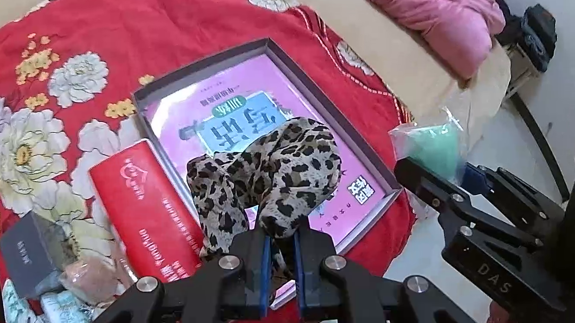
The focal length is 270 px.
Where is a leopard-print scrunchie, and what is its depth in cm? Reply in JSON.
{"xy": [289, 170], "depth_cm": 11.5}
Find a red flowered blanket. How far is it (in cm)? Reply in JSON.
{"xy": [111, 41], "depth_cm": 35.8}
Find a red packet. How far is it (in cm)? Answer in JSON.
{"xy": [159, 235], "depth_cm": 19.0}
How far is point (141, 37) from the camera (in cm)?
37.6
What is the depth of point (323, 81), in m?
0.410
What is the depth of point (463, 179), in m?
0.164
